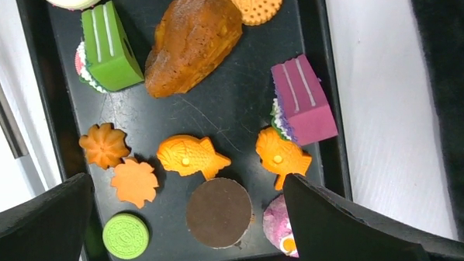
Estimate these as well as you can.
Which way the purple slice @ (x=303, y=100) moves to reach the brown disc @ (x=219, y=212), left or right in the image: left.
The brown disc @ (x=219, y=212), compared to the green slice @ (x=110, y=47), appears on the right side in the image.
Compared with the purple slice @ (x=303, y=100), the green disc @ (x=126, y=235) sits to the left in the photo.
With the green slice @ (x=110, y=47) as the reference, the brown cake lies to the right in the picture.
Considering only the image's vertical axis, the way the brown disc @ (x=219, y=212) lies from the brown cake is down.
